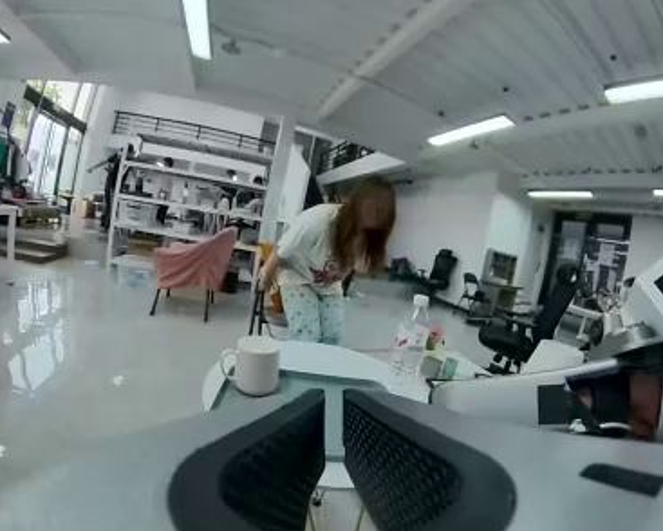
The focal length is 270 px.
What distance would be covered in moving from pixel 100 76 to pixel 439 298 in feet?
22.419

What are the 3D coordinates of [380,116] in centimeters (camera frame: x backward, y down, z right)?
(-371.0, -220.9, 72.5)

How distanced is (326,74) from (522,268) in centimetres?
499.6

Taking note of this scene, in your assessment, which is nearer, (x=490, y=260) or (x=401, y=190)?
(x=490, y=260)

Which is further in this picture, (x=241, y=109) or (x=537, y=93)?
(x=241, y=109)

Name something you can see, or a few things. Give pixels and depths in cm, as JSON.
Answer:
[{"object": "cup", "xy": [255, 367], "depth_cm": 45.4}]

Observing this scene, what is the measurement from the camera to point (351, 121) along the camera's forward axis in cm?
409.8

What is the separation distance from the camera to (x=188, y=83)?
3209mm

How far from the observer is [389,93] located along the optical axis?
3.005m

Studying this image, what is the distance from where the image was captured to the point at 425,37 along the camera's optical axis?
6.290 feet

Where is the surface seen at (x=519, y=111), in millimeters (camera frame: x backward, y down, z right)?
(-2621, -1833, 2245)

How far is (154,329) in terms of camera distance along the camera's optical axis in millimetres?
1894

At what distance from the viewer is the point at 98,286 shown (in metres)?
2.401

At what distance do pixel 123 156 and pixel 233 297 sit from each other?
226.0cm

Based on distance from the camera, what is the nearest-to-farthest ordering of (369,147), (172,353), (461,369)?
(461,369) → (172,353) → (369,147)

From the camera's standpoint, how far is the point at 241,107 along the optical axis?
11.757 ft

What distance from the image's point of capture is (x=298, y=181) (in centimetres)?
611.3

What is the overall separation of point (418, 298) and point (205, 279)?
212.8 centimetres
